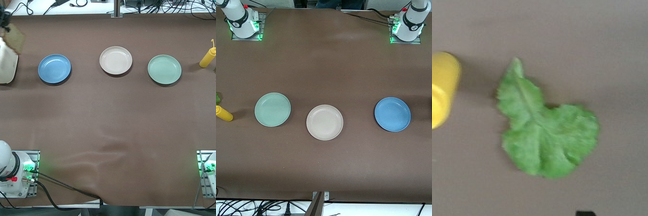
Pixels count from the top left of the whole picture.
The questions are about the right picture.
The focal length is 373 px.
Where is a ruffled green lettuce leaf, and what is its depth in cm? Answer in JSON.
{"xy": [546, 132], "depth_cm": 47.8}
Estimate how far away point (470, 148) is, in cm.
49.7
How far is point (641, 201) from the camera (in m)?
0.521
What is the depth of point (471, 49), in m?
0.459
